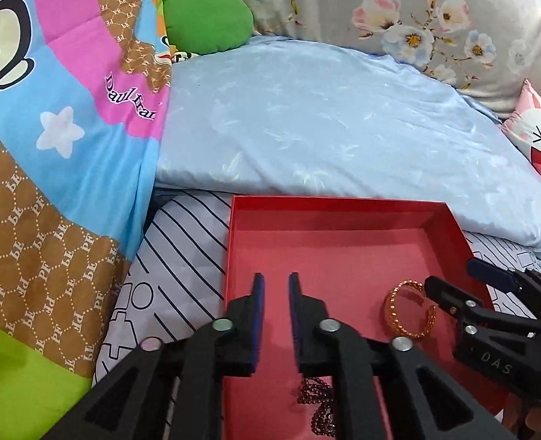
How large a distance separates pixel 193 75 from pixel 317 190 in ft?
1.315

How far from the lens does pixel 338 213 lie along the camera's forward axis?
0.223m

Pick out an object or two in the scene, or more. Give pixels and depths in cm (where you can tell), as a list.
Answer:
- pale blue pillow [334,122]: 32.2 cm
- dark beaded bracelet [320,399]
- striped sheet [176,260]: 20.9 cm
- cartoon monkey blanket [45,130]

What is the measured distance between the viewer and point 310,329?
3.05 inches

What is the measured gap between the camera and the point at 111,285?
185 mm

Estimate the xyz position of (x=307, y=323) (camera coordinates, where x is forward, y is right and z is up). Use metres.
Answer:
(0.081, 0.013, -0.038)

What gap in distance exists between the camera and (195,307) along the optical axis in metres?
0.184

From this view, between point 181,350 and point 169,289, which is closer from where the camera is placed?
point 181,350

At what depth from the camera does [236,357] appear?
67 mm

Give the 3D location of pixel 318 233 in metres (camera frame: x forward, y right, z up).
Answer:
(0.239, 0.049, -0.014)

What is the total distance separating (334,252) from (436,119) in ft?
1.519

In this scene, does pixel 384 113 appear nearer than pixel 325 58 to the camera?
Yes

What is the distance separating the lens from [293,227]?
0.235 meters

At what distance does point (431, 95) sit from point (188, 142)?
0.752 meters

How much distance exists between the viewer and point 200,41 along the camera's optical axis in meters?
0.535

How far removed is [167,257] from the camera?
0.689ft

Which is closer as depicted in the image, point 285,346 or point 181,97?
point 285,346

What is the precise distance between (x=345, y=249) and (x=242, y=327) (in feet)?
0.564
